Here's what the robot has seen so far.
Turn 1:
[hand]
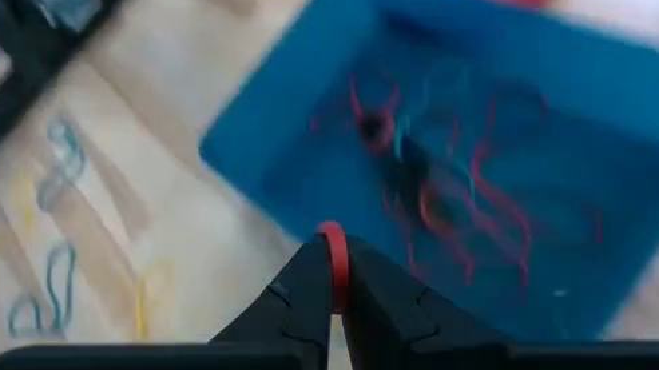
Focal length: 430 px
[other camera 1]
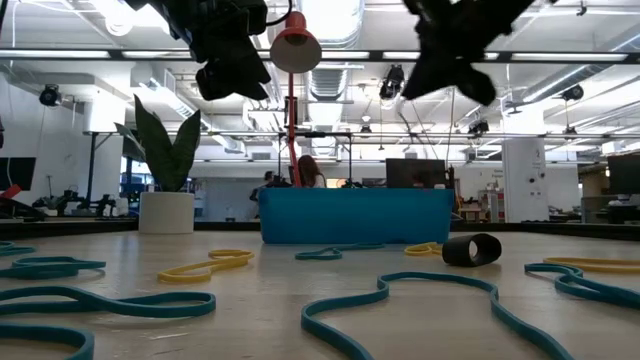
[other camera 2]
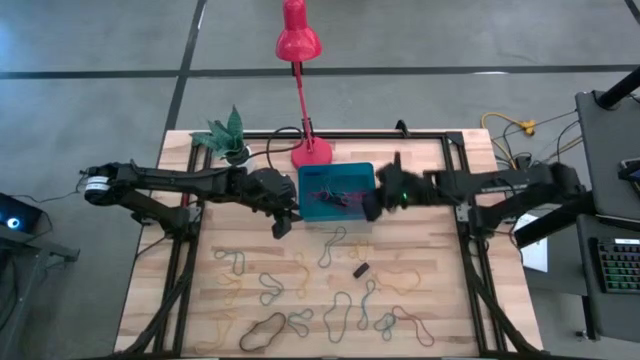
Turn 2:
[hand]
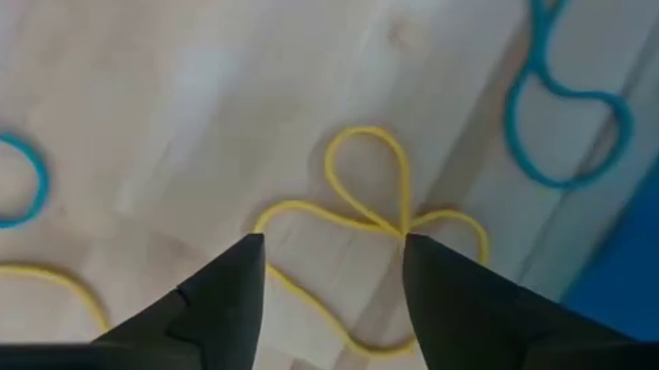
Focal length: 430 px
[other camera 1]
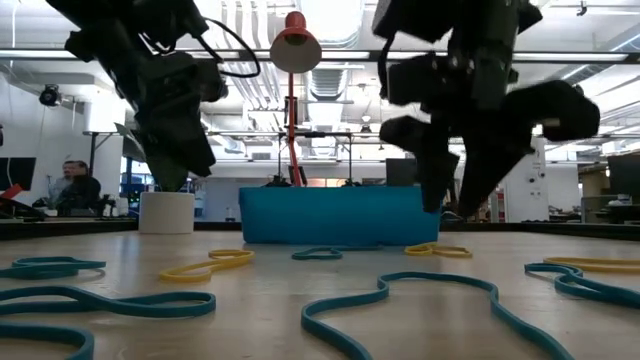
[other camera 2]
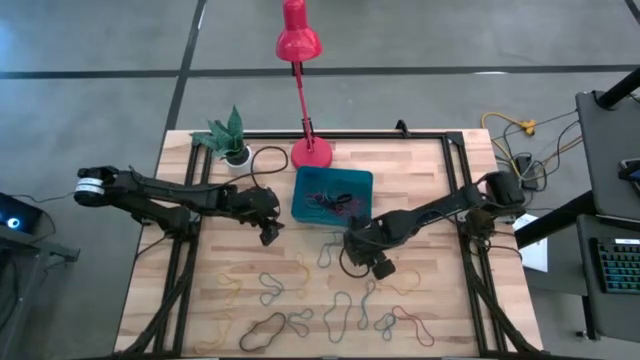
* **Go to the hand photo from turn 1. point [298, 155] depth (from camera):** 0.351 meters.
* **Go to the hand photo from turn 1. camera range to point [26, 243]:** 0.438 meters.
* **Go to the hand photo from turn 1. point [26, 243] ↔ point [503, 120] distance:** 0.472 meters.
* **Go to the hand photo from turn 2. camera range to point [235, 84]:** 0.130 meters.
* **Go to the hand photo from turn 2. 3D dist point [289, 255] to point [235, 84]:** 0.056 meters.
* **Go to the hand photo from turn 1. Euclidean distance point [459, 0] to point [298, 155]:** 0.159 meters.
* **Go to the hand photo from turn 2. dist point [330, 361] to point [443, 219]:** 0.061 meters.
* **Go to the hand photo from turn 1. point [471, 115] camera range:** 0.312 meters.
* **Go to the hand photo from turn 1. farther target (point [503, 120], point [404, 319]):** Point [503, 120].
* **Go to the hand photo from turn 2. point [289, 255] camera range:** 0.140 meters.
